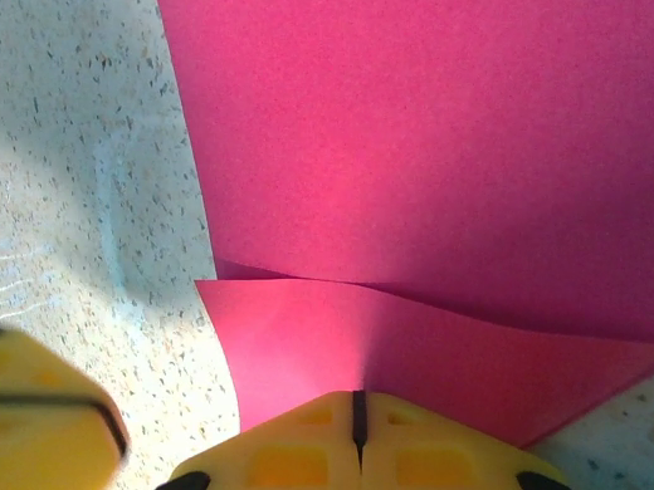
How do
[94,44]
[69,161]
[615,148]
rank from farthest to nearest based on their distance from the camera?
[69,161]
[94,44]
[615,148]

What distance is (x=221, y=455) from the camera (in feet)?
0.222

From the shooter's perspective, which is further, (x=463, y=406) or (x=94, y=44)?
(x=94, y=44)

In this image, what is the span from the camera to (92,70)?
144 mm

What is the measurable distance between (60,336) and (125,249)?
101mm

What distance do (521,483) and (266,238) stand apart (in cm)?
6.7

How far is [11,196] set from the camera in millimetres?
232

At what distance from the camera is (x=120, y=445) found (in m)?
0.093

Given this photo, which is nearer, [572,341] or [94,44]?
[572,341]

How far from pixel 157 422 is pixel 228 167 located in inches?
4.22

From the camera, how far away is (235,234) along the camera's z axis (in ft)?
0.369

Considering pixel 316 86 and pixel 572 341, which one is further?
pixel 316 86

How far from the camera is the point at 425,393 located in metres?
0.084

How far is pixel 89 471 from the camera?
8.9 cm

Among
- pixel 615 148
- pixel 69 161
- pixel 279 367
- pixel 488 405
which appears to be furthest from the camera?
pixel 69 161

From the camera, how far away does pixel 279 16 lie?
0.087 metres

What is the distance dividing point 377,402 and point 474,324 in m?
0.022

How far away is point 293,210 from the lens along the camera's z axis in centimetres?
9.7

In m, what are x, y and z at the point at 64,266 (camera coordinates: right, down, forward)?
(-0.105, 0.009, 0.203)

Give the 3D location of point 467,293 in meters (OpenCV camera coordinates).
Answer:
(0.021, 0.007, 0.073)

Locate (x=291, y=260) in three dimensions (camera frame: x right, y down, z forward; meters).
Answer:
(-0.007, 0.003, 0.101)
